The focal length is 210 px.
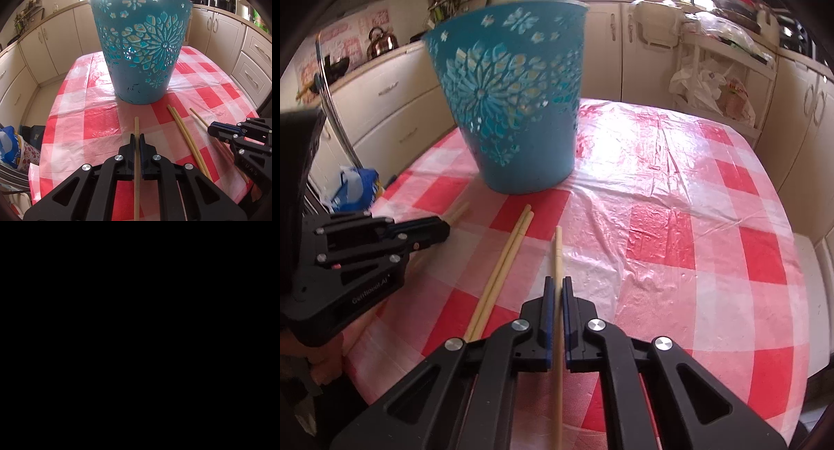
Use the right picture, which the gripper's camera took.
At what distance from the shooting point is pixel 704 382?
43 mm

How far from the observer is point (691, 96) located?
0.522 metres

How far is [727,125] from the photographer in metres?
0.526

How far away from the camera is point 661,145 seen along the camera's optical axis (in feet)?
0.754

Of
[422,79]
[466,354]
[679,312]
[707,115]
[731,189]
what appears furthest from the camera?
[422,79]

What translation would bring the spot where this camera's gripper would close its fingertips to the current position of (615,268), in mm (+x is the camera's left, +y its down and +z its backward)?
(-37, -12, -10)

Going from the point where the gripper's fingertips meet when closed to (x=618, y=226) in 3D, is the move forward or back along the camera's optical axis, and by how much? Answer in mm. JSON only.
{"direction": "forward", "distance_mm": 32}

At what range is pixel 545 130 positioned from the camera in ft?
0.479

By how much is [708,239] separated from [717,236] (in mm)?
11

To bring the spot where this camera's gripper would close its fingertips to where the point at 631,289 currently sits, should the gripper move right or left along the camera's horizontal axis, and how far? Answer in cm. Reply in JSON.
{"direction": "right", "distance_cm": 4.6}

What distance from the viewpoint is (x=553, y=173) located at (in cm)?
18.5

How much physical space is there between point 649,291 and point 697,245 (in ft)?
0.197

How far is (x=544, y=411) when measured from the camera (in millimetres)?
86

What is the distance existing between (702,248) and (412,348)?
0.230 meters

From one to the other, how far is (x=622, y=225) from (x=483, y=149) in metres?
0.127

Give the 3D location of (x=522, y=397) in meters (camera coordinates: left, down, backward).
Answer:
(0.020, 0.093, -0.091)

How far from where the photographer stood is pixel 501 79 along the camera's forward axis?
0.339 ft

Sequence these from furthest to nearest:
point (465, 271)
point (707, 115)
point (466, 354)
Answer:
point (707, 115) → point (465, 271) → point (466, 354)

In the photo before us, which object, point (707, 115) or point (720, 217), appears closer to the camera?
point (720, 217)

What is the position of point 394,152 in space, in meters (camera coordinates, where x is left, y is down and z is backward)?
(0.940, -0.453, -0.882)

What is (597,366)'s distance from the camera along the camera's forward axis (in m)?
0.067

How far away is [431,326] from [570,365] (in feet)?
0.353

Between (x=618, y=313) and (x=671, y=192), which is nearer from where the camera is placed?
(x=618, y=313)

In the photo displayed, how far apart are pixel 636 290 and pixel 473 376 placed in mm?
107

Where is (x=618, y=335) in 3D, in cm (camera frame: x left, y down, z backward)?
(-2.3, 4.0, -7.3)

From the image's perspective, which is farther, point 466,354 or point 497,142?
point 497,142

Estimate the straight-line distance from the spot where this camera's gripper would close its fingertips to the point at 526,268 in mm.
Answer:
30
